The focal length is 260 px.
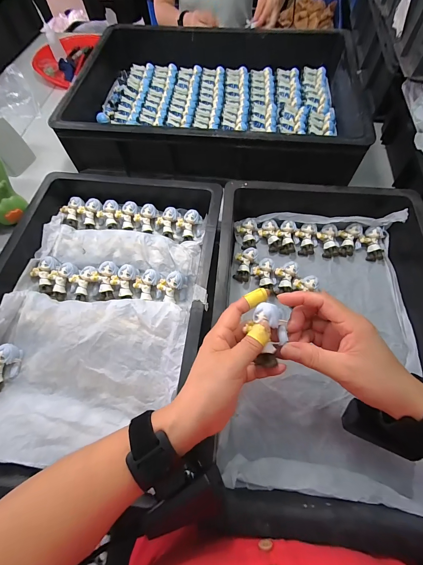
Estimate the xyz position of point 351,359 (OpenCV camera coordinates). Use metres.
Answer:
(0.124, 0.068, 0.228)

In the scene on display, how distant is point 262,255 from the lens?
462mm

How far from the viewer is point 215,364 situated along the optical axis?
0.724 ft

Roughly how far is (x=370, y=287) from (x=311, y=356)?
27.2cm

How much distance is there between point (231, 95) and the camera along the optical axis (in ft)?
2.023

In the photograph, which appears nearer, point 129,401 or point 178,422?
point 178,422

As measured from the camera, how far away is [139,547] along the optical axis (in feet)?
1.217

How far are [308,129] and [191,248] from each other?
0.393 meters

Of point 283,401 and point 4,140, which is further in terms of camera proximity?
point 4,140

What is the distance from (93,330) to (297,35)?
31.34 inches

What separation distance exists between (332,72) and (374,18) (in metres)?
0.182

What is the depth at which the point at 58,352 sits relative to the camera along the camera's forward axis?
13.51 inches

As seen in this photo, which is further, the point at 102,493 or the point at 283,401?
the point at 283,401

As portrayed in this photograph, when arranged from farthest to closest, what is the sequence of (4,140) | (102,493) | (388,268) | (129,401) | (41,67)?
(41,67) → (4,140) → (388,268) → (129,401) → (102,493)

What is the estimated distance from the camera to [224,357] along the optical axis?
0.223m

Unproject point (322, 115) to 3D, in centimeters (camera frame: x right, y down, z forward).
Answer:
(24.3, -36.6, 56.4)

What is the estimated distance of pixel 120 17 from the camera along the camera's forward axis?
1.831m

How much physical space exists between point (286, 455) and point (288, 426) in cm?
3.3

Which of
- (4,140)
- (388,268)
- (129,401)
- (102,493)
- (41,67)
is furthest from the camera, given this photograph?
(41,67)

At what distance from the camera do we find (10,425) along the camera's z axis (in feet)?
1.008

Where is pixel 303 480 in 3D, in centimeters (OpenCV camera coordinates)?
(10.4, 22.5, 29.2)

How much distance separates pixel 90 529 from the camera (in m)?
0.200

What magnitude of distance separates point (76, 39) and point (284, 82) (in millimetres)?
684
